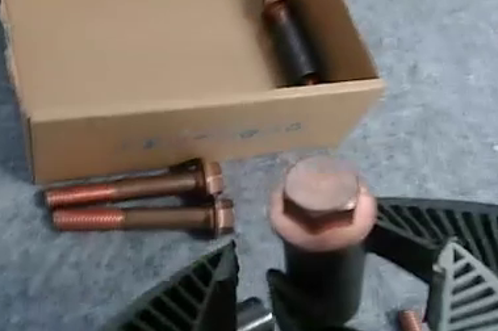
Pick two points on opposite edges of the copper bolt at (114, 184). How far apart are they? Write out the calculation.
Real size ≈ 7.2 cm
Endpoints: (51, 189), (222, 177)
Size in the image = √((222 − 51)² + (189 − 177)²) = 171 px
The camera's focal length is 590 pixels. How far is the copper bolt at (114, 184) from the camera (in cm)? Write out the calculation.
Depth = focal length × real size ÷ size in the image = 590 × 7.2 ÷ 171 = 24.8 cm
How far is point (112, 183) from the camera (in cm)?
25.3
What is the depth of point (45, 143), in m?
0.221
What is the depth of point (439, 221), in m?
0.142
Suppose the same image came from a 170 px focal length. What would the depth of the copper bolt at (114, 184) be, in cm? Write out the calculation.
Depth = focal length × real size ÷ size in the image = 170 × 7.2 ÷ 171 = 7.2 cm
